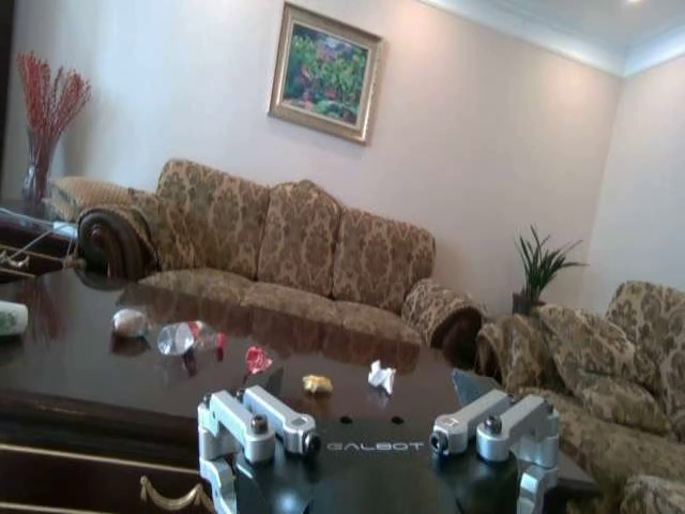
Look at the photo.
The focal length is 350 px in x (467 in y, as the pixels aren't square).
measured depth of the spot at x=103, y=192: 2.18 m
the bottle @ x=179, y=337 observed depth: 0.91 m
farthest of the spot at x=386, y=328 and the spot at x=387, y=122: The spot at x=387, y=122
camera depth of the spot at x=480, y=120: 2.94 m
